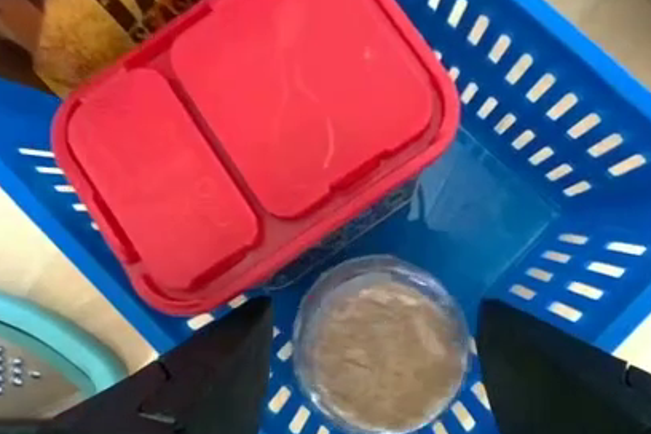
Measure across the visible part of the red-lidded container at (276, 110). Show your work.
True size ≈ 6.5 cm
Opposite edges: (102, 232), (405, 20)
Apparent size = √((405 - 102)² + (232 - 20)²) = 370 px
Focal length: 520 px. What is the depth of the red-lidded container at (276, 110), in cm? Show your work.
Distance = focal length × true size / apparent size = 520 × 6.5 / 370 = 9.1 cm
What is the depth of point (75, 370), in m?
0.17
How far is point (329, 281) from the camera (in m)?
0.11
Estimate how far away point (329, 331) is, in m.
0.11
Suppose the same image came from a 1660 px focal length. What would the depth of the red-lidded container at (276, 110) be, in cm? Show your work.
Distance = focal length × true size / apparent size = 1660 × 6.5 / 370 = 29.2 cm
